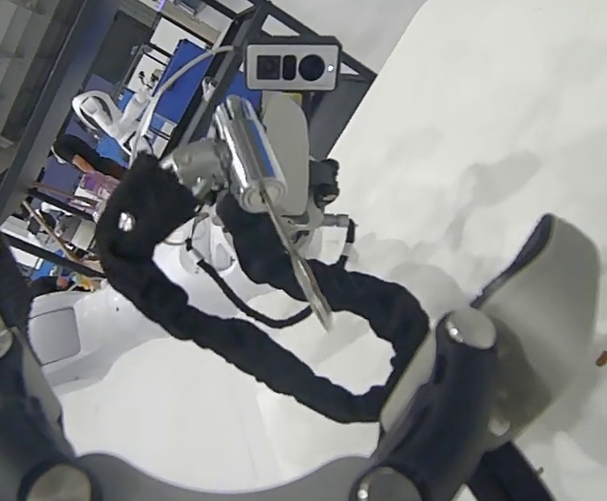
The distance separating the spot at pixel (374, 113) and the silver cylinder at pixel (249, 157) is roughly 52.4 cm.
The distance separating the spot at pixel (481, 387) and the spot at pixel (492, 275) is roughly 33.0 cm.
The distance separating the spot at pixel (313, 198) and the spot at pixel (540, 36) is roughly 34.2 cm.
